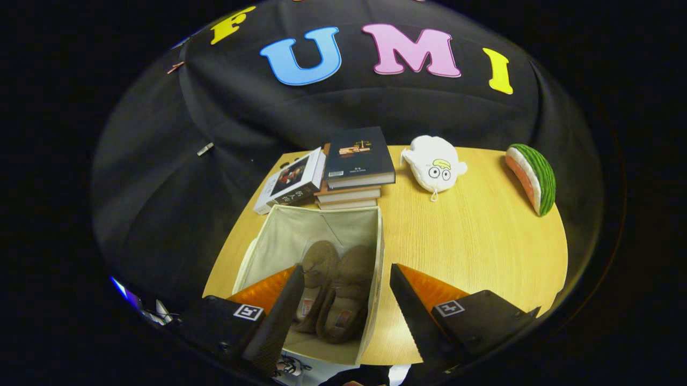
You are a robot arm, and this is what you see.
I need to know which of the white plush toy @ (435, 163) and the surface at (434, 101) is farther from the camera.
The surface at (434, 101) is the more distant one.
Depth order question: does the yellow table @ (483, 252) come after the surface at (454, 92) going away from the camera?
nope
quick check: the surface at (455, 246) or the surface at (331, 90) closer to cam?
Pretty sure it's the surface at (455, 246).
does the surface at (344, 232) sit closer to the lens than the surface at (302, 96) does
yep
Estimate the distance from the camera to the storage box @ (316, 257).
It's roughly 34.2 cm from the lens.
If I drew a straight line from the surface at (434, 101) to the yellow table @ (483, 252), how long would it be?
I get 63.5 cm.
